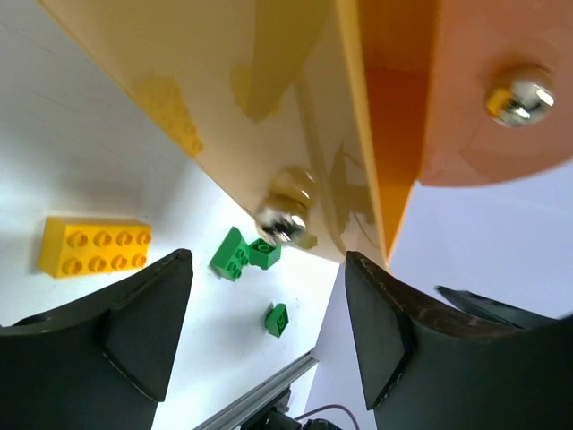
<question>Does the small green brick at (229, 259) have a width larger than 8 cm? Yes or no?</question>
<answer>no</answer>
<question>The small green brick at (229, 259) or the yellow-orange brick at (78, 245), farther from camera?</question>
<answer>the small green brick</answer>
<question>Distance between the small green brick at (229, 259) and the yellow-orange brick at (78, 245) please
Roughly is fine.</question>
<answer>about 17 cm</answer>
